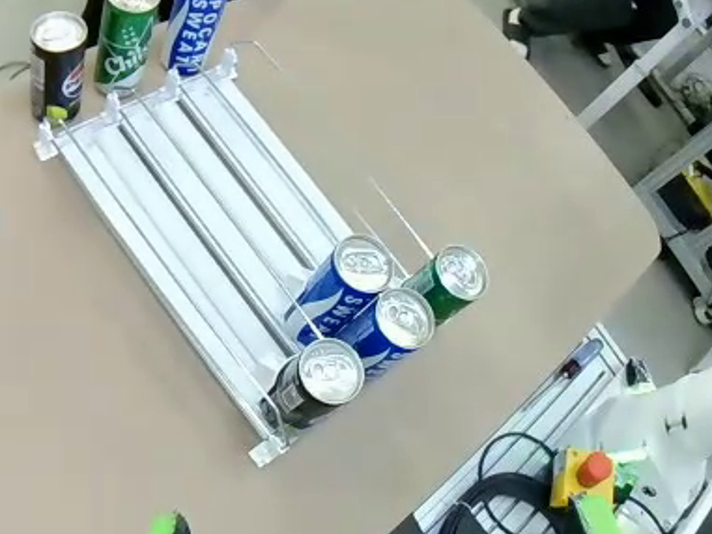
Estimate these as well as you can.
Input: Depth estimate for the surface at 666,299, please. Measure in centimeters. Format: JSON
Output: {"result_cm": 227.0}
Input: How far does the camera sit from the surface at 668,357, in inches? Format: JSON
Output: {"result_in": 84.7}
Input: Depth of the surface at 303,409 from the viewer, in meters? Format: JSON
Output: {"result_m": 0.510}
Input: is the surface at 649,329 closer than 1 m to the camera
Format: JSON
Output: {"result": false}
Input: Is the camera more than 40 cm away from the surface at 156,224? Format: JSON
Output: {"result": true}
